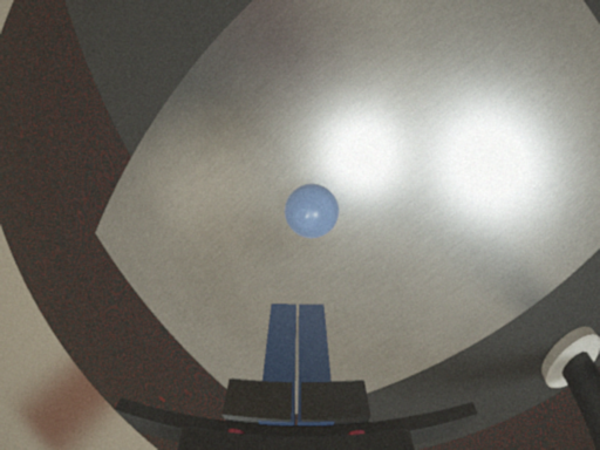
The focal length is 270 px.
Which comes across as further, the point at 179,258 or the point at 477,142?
the point at 179,258

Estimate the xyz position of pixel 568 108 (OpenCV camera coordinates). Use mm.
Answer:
(238, -103, 139)

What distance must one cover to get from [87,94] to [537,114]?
1.873m

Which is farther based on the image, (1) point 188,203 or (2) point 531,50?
(1) point 188,203

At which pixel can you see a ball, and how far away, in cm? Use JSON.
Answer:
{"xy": [312, 210], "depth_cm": 19.1}

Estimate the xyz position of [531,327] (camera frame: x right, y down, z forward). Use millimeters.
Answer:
(253, 112, 206)

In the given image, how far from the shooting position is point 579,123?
0.139 meters

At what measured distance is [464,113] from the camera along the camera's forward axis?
0.576ft

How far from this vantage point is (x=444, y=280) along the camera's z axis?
0.221 meters

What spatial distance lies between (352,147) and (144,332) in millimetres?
1928

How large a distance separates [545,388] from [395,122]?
0.409m

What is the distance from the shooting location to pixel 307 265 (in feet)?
0.829

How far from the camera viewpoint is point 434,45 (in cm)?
16.5

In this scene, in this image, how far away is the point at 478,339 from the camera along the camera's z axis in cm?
22.7

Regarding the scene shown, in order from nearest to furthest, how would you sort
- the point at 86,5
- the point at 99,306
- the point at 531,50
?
1. the point at 531,50
2. the point at 86,5
3. the point at 99,306

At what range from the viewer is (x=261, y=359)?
0.311 meters

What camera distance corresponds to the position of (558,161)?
0.158 metres

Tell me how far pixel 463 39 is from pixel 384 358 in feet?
1.038
